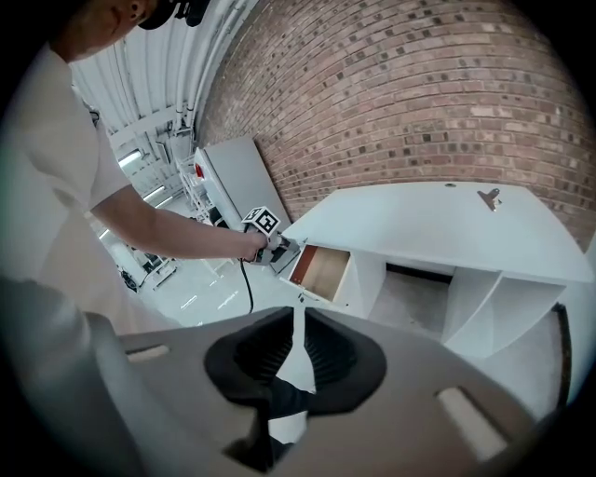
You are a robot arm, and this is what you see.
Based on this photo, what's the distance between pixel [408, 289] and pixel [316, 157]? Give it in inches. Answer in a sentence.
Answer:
They're about 48.6 in apart.
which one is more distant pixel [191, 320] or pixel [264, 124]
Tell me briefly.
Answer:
Farther: pixel [191, 320]
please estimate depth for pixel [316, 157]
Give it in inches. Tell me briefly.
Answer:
39.6 in, roughly.
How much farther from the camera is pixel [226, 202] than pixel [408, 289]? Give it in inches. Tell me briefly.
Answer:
Looks like 12.7 in.
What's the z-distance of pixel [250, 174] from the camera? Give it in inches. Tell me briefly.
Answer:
50.9 in, roughly.
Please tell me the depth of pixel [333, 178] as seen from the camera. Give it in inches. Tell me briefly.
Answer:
40.0 in.
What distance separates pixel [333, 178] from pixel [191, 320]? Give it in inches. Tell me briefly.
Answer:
Just about 93.3 in.
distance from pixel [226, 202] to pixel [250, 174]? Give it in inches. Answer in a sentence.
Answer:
I'd say 14.6 in.
